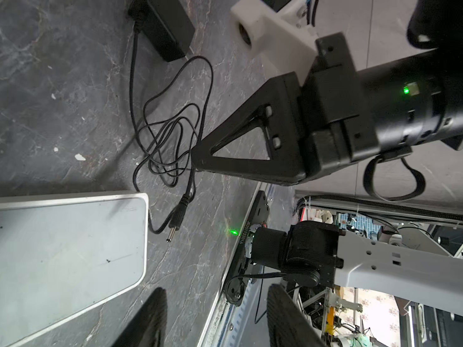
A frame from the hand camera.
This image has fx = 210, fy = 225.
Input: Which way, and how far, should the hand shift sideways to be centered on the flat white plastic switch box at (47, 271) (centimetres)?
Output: Left: 9.2 centimeters
